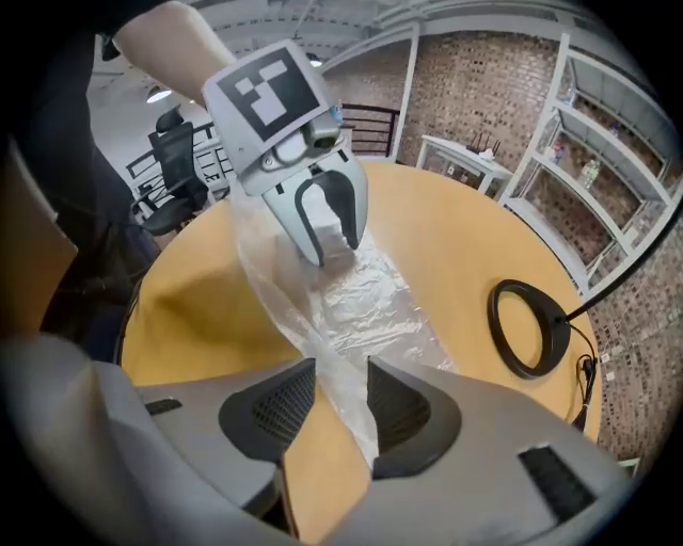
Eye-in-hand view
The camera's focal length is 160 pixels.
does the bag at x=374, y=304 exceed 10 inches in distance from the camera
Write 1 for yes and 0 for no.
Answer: 0
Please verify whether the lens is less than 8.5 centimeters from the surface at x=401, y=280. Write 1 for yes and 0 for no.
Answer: 0
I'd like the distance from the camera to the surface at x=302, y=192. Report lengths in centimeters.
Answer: 14.1 centimeters
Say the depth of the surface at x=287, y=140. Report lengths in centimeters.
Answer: 10.0 centimeters
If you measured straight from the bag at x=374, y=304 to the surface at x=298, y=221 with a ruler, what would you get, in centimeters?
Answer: 11.1 centimeters
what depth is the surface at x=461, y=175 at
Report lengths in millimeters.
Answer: 1544 millimeters
